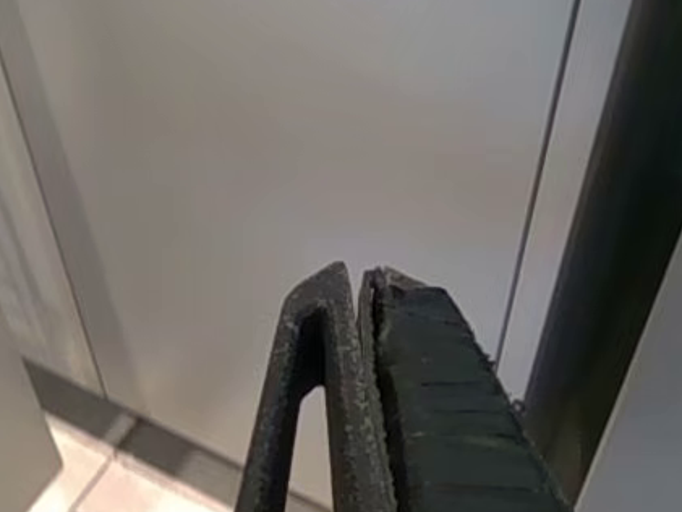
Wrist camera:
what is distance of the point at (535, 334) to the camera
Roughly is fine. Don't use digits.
Five hundred forty-three millimetres

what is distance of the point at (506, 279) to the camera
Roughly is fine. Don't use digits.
Five hundred twenty-two millimetres

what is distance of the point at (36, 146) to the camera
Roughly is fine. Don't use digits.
Six hundred forty-four millimetres

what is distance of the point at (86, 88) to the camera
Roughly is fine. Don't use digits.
Five hundred seventy-three millimetres

